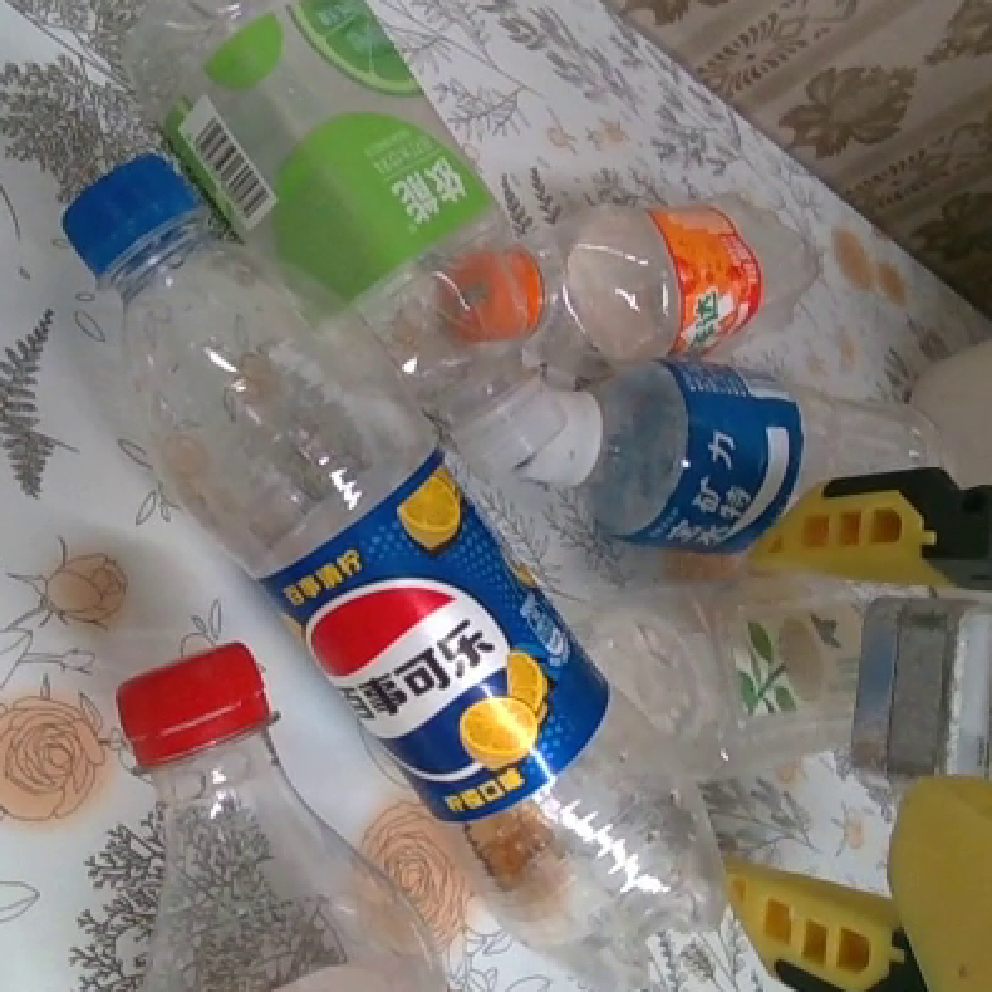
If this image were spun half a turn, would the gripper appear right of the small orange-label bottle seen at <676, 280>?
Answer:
yes
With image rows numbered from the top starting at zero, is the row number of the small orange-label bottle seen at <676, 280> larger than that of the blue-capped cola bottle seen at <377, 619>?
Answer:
no
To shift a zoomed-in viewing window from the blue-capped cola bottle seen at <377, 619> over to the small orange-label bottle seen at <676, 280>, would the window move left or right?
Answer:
right
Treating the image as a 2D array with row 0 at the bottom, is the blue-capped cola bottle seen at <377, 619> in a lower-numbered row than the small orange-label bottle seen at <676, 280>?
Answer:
yes
